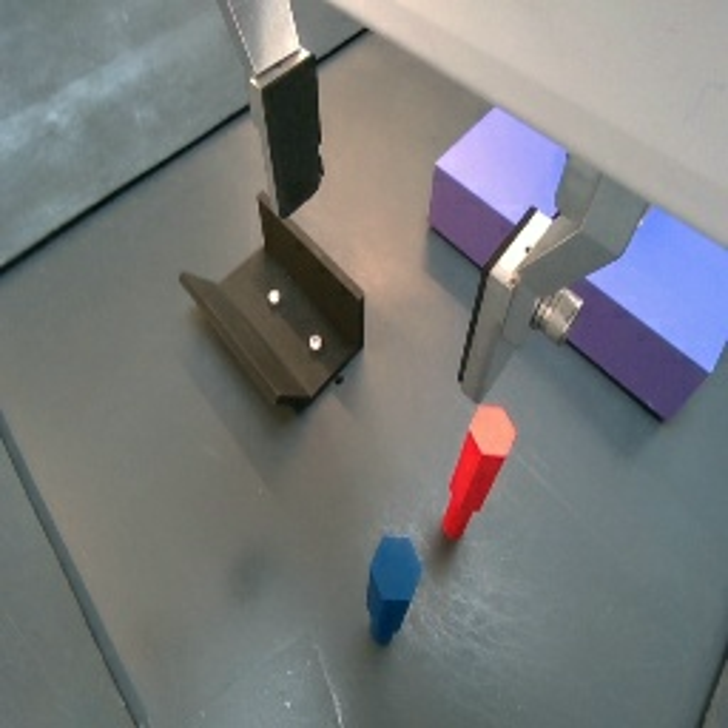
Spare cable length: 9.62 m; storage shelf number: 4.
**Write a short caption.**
A robot gripper hovers over a gray surface with colored pegs, a dark bracket and a purple block.

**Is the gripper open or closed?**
The gripper is open, with a wide gap between its fingers.

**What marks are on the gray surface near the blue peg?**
There are light scratches and scuffs on the surface near the blue peg.

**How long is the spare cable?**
The spare cable is 9.62 m long.

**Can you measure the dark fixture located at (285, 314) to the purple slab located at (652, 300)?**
27.4 cm.

